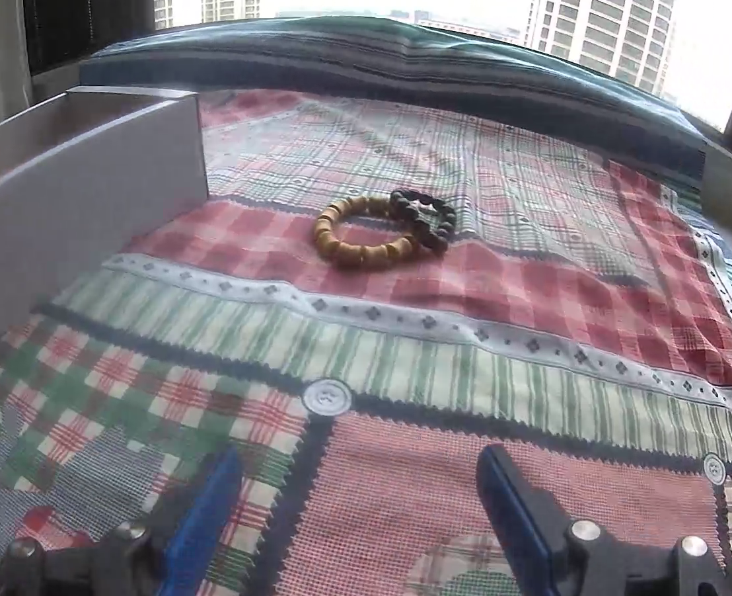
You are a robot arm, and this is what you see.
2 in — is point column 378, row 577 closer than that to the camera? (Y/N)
N.

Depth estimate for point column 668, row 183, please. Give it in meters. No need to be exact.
From where the picture was taken, point column 668, row 183 is about 0.49 m away.

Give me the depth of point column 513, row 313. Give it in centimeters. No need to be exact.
Seen from the camera, point column 513, row 313 lies at a depth of 24 cm.

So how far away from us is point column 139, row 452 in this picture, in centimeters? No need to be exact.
Point column 139, row 452 appears at a camera distance of 16 cm.

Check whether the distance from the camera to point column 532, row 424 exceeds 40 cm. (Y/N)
N.

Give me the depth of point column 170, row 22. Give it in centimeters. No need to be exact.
From where the picture was taken, point column 170, row 22 is about 68 cm away.

